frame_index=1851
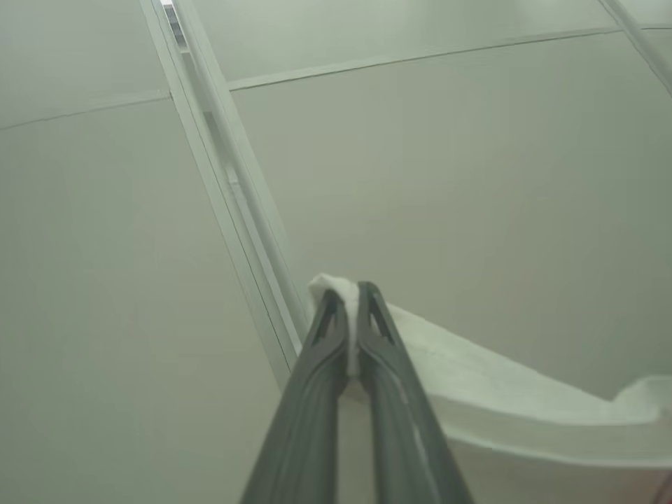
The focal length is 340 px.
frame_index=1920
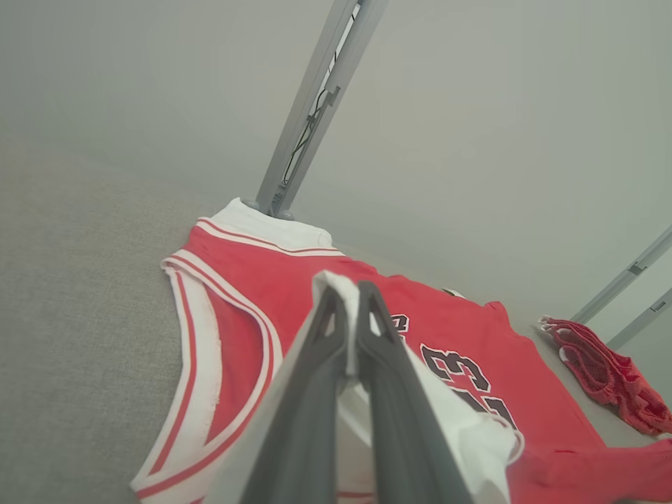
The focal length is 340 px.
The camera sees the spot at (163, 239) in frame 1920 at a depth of 0.280 m.
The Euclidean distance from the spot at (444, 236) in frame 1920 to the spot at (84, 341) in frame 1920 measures 0.761 m.
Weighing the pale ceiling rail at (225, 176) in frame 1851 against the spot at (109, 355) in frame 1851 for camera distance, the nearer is the spot at (109, 355) in frame 1851.
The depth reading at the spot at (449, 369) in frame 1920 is 0.296 m.
